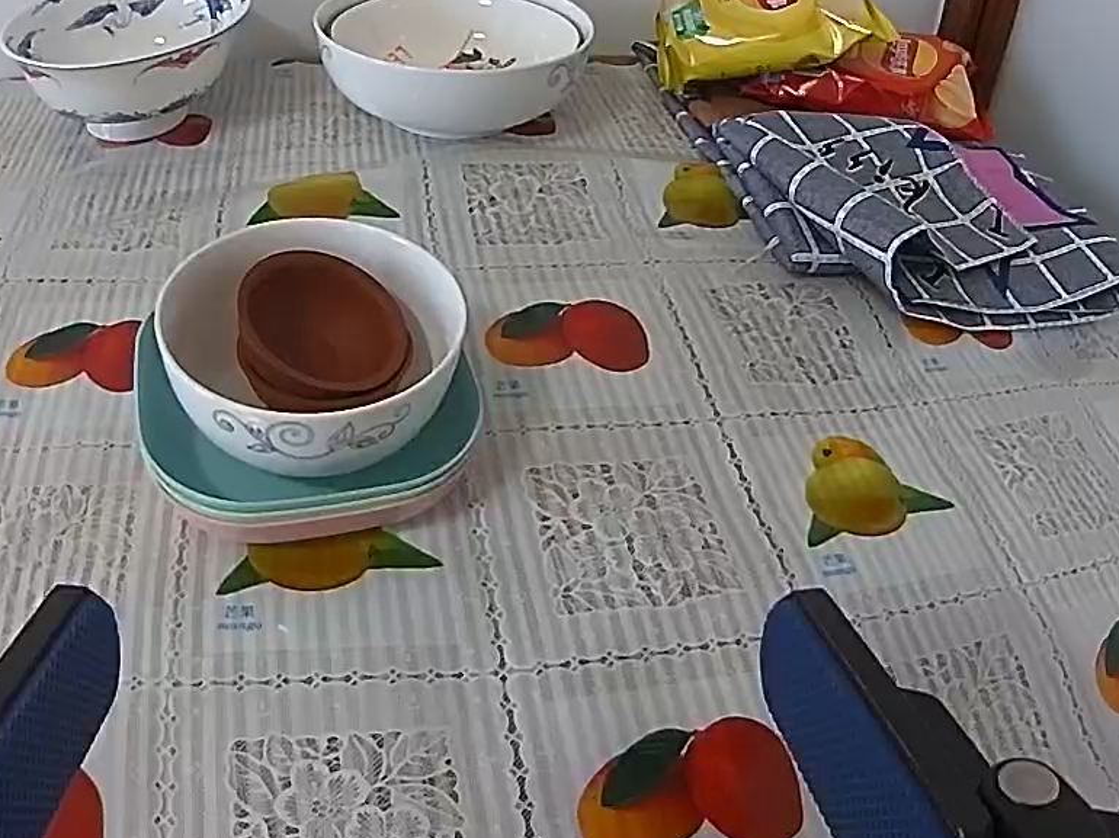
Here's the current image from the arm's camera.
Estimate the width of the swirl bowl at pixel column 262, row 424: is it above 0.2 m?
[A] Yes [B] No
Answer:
[B]
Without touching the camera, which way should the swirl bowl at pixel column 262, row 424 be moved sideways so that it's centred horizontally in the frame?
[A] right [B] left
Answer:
[A]
